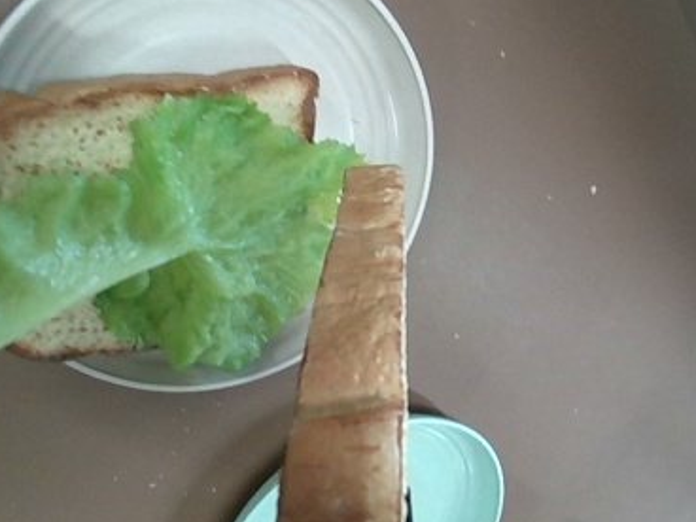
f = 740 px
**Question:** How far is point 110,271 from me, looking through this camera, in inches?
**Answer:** ~10.2 inches

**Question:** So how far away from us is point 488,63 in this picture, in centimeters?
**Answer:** ~37.9 centimeters

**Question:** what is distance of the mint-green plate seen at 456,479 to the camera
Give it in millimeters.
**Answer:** ~492 millimeters

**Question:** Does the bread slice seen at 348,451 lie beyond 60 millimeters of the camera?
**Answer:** Yes

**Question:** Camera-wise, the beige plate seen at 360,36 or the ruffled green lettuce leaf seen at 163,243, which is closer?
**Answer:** The ruffled green lettuce leaf

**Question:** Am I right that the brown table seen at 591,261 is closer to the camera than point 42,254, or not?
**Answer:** No

